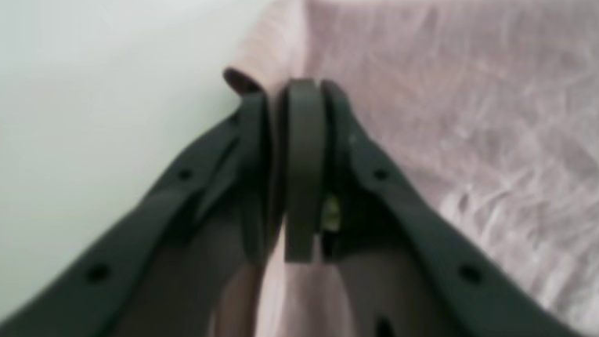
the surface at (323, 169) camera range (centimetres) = 9.7
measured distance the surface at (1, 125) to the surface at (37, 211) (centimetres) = 2.6
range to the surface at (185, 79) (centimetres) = 11.9
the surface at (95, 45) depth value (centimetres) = 11.2
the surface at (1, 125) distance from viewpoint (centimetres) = 11.3
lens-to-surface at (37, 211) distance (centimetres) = 12.1
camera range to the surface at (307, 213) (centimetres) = 9.9
